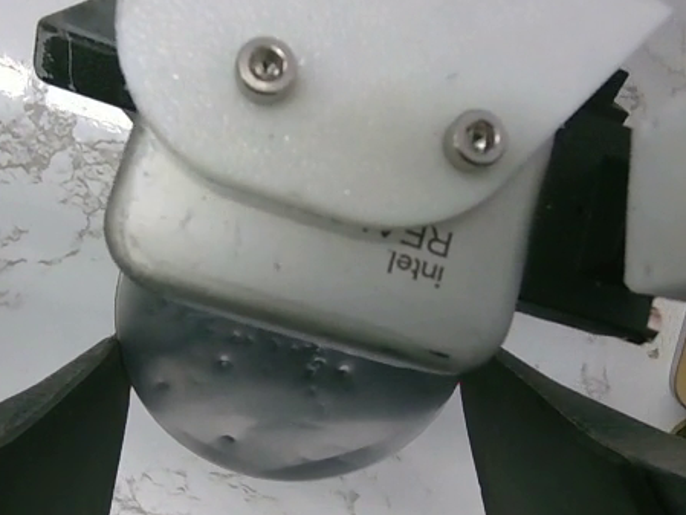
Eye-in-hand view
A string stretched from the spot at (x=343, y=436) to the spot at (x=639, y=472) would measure 8 cm.
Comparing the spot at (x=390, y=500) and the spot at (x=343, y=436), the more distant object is the spot at (x=390, y=500).
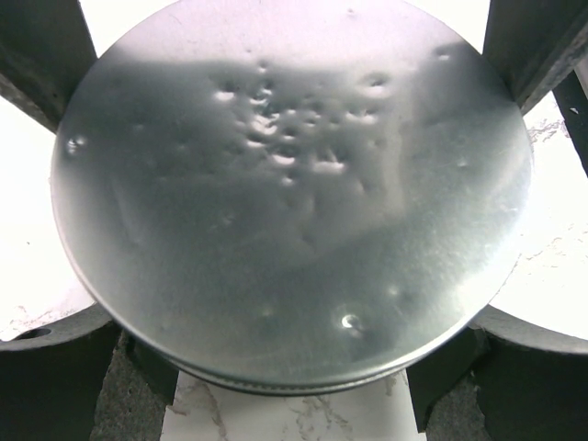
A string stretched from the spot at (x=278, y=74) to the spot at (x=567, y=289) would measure 16 cm.
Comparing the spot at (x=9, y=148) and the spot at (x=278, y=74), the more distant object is the spot at (x=9, y=148).
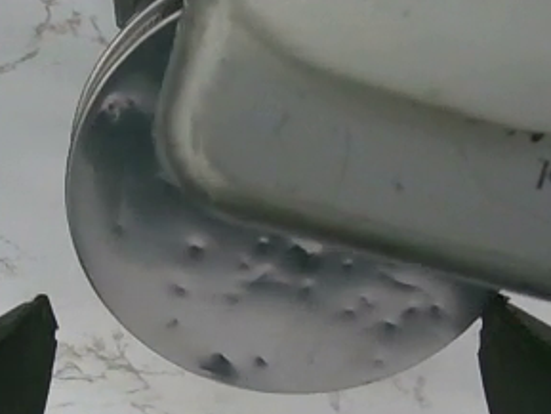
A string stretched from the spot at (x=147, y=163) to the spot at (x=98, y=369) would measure 18 cm.
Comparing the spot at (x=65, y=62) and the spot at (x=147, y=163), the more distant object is the spot at (x=65, y=62).
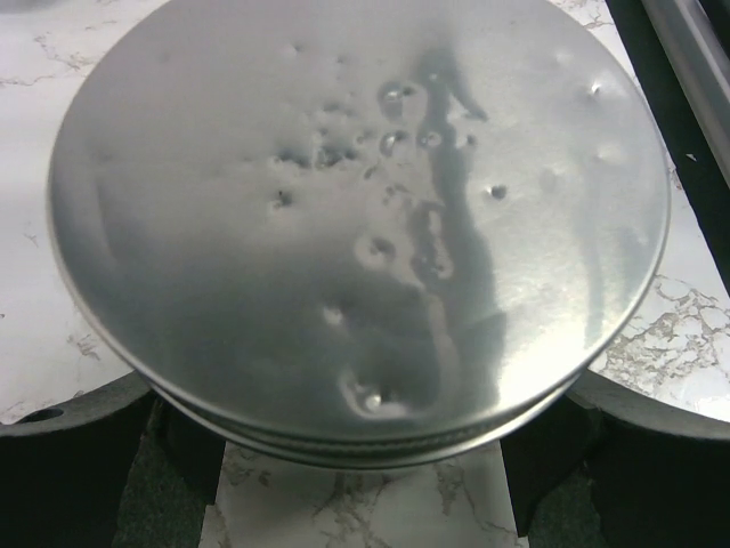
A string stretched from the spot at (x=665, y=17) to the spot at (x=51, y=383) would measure 34 cm.
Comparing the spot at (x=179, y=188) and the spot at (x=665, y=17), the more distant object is the spot at (x=665, y=17).
